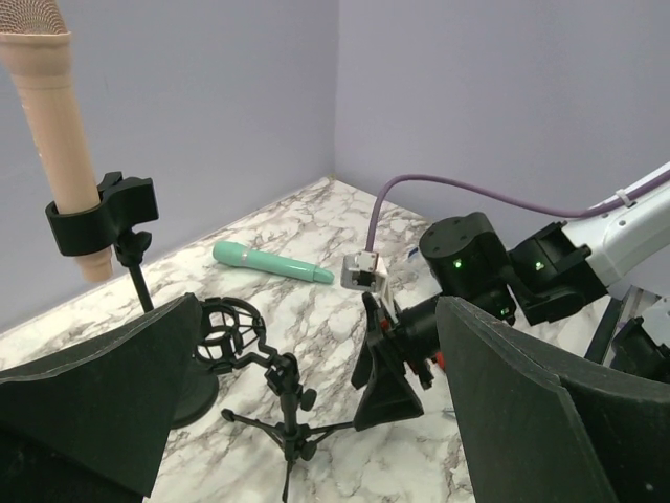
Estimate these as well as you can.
Fingertips to the beige microphone: how far? Use centimeters. Roughly is fine.
28
